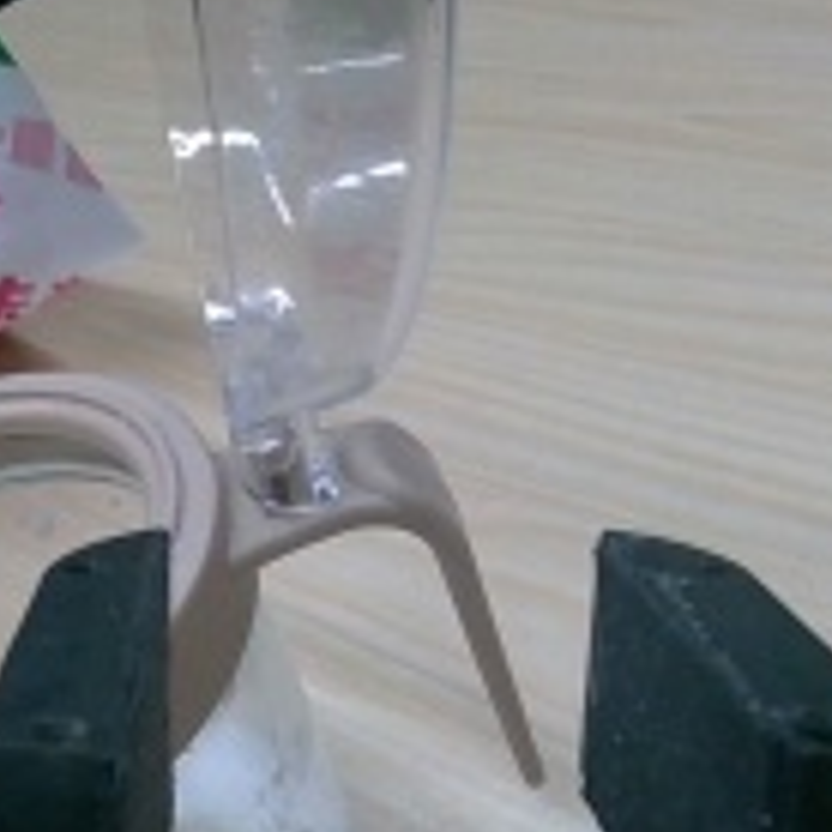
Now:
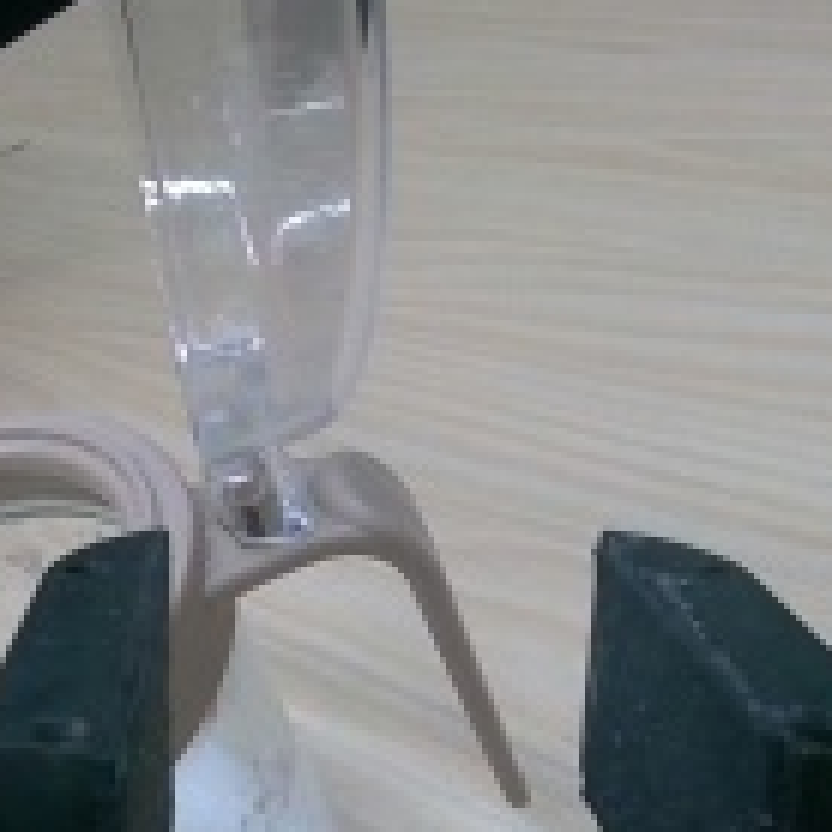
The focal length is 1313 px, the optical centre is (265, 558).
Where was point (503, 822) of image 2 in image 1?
[516, 801]
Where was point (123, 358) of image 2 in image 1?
[129, 324]
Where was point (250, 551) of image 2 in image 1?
[276, 521]
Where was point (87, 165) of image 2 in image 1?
[93, 128]
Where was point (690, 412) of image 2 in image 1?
[707, 391]
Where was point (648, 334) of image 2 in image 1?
[664, 311]
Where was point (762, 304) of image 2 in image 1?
[781, 283]
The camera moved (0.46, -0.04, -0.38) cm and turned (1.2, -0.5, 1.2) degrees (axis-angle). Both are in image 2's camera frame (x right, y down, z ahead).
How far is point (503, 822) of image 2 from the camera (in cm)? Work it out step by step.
Match in image 1: (516, 801)
Lens distortion: small
Corrected for the turn = (516, 801) rotated by (-1.2, 0.5, -1.2) degrees = (534, 825)
Shift in x = 534 - 503 = 31 px
Pixels from centre = 534 - 265 = 269 px
Depth = (focal length * move right - pixels from centre * move ahead) / shift = (1313 * 0.46 - 269 * (-0.38)) / 31 = (603.98 - (-102.22)) / 31 = 706.2 / 31 = 22.8 cm
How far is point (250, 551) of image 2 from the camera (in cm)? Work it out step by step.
Match in image 1: (276, 521)
Lens distortion: small
Corrected for the turn = (276, 521) rotated by (-1.2, 0.5, -1.2) degrees = (287, 548)
Shift in x = 287 - 250 = 37 px
Pixels from centre = 287 - 265 = 22 px
Depth = (focal length * move right - pixels from centre * move ahead) / shift = (1313 * 0.46 - 22 * (-0.38)) / 37 = (603.98 - (-8.36)) / 37 = 612.34 / 37 = 16.5 cm
